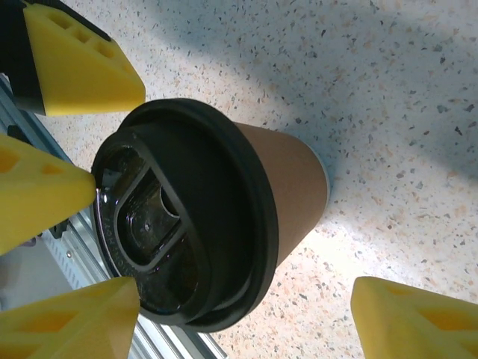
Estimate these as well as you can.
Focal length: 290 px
For alignment with the lid, the direction of travel is left.
In the gripper's own frame, the lid's up/down displacement from the approach line is 1 in up.
